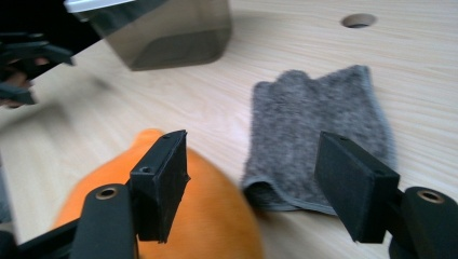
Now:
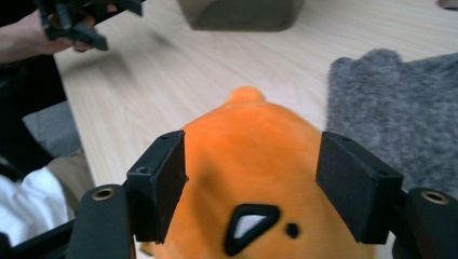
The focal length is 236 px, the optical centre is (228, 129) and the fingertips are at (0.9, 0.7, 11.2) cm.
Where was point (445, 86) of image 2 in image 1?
[346, 97]
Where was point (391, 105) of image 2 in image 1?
[299, 122]
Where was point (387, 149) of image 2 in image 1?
[296, 165]
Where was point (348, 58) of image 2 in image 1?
[265, 82]
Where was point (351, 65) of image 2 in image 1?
[268, 88]
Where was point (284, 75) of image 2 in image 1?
[214, 104]
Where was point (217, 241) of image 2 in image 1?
out of view
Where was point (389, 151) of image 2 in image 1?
[297, 167]
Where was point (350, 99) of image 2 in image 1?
[268, 121]
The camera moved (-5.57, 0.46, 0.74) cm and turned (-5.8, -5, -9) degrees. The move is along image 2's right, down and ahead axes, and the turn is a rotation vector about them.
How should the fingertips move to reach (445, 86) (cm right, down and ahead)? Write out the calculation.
In image 1: (346, 97)
Lens distortion: small
With the camera's turn undone = (346, 97) rotated by (5.8, 5, 9) degrees = (381, 92)
Shift in x = 381 - 445 = -64 px
Pixels from centre = 381 - 228 = 153 px
Depth = (focal length × move right - pixels from centre × move ahead) / shift = (236 × (-5.57) - 153 × 0.74) / (-64) = (-1314.52 - 113.22) / (-64) = -1427.74 / (-64) = 22.3 cm
Right of the camera ≈ 20.7 cm
Down from the camera ≈ -4.1 cm
Offset = (right, down, depth) - fingertips = (20.7, -4.1, 22.3) - (0.9, 0.7, 11.2) = (19.8, -4.8, 11.1) cm
Between the fingers? no
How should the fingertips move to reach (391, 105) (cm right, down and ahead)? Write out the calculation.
In image 1: (299, 122)
Lens distortion: small
With the camera's turn undone = (299, 122) rotated by (5.8, 5, 9) degrees = (325, 111)
Shift in x = 325 - 391 = -66 px
Pixels from centre = 325 - 228 = 97 px
Depth = (focal length × move right - pixels from centre × move ahead) / shift = (236 × (-5.57) - 97 × 0.74) / (-66) = (-1314.52 - 71.78) / (-66) = -1386.3 / (-66) = 21.0 cm
Right of the camera ≈ 14.7 cm
Down from the camera ≈ -2.2 cm
Offset = (right, down, depth) - fingertips = (14.7, -2.2, 21.0) - (0.9, 0.7, 11.2) = (13.8, -2.9, 9.8) cm
Between the fingers? no
